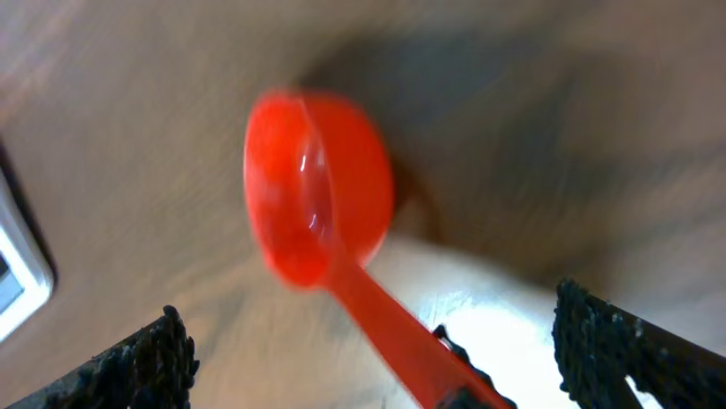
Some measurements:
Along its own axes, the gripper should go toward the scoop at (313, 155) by 1.7 cm left and 3.0 cm up.
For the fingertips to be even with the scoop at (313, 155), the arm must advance 6.0 cm.
